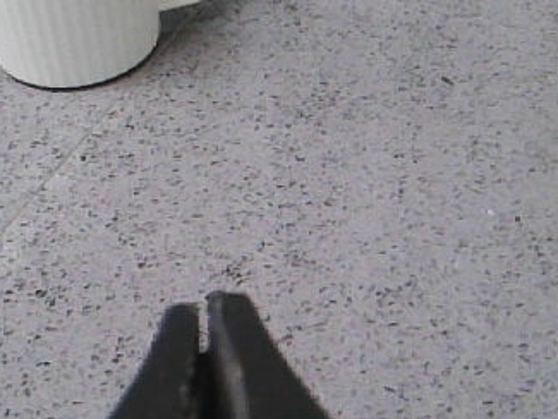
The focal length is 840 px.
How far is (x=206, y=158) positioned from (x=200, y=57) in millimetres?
67

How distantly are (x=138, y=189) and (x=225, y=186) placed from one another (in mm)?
32

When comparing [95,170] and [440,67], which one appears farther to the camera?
[440,67]

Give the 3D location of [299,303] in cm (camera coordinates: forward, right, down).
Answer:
(26.7, 0.6, 2.9)

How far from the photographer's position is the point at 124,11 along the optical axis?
0.33 m

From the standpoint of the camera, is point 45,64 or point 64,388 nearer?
point 64,388

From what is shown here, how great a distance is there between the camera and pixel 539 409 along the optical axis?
242mm

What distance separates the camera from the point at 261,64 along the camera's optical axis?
0.36 m

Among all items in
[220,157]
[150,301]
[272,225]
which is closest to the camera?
[150,301]

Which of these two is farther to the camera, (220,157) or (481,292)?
(220,157)

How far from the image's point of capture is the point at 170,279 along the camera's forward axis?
0.27m

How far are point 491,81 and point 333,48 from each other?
0.220 ft

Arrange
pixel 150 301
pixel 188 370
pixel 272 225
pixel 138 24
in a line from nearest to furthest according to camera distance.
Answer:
pixel 188 370, pixel 150 301, pixel 272 225, pixel 138 24

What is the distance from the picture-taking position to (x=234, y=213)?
11.61 inches

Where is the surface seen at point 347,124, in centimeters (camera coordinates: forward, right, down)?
(32.8, 2.7, -3.3)

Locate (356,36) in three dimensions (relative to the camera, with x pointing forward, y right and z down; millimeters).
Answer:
(371, 34, -76)

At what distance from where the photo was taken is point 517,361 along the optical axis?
252 mm

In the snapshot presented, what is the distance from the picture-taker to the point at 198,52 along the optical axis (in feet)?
1.20

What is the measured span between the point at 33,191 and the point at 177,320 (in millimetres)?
211

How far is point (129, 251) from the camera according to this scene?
0.28 m

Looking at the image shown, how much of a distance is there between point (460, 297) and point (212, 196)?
9.1cm

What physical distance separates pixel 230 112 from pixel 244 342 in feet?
0.79

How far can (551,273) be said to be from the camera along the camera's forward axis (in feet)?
0.90
